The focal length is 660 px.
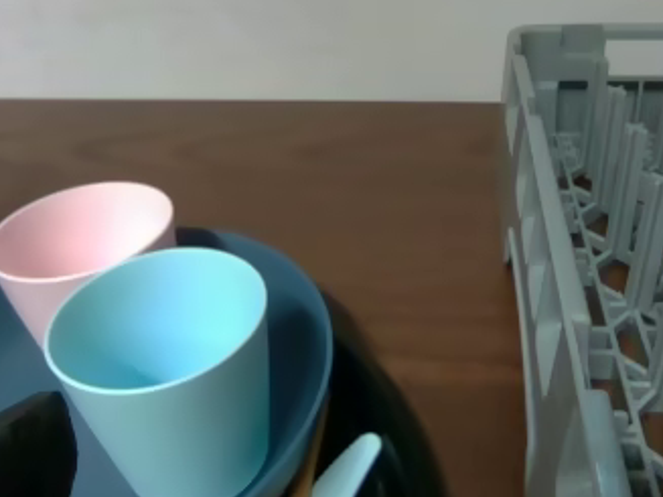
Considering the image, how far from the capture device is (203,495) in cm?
26.2

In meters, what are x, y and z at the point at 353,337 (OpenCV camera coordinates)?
(0.013, 0.047, 0.356)

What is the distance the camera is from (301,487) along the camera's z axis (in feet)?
0.822

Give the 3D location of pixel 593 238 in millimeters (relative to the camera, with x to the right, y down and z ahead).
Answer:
(161, -6, 390)

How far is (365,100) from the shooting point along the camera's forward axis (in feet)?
1.977

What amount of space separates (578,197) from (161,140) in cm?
34.6

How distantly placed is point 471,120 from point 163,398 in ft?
1.347

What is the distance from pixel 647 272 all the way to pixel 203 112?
42.7cm

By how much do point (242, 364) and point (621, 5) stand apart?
454 mm

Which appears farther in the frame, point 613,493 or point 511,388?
point 511,388

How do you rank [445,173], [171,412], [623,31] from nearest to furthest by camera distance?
[171,412]
[623,31]
[445,173]

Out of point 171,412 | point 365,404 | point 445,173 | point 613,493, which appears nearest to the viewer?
point 613,493

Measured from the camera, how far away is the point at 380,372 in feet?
1.019

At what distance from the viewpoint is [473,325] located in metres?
0.353

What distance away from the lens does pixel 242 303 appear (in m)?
0.263

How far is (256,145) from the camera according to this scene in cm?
55.0

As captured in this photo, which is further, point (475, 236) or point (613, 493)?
point (475, 236)

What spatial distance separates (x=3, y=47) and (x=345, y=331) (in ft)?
1.602

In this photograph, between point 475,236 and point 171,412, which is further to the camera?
point 475,236

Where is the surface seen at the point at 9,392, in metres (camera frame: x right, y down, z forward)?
(-0.148, 0.066, 0.328)

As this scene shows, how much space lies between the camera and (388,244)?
420 millimetres

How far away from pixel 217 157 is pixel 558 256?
0.363 metres

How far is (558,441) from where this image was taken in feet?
0.647
